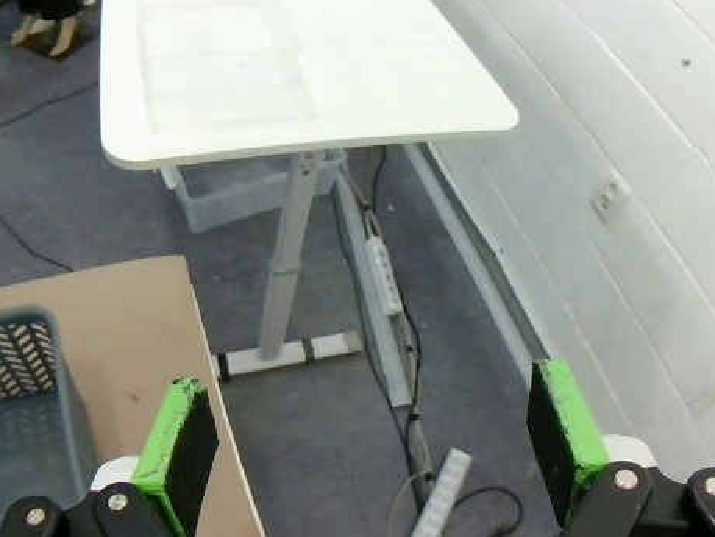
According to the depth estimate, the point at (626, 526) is 8.1 cm from the camera.
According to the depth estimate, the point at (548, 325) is 157.2 cm from the camera.
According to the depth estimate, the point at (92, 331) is 49.3 cm from the camera.
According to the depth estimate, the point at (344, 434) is 141.0 cm from the camera.
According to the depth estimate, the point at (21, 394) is 42.7 cm from the camera.
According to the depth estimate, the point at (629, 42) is 109.8 cm from the camera.
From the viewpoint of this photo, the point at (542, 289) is 157.3 cm away.
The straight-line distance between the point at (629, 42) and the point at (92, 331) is 117.8 cm.
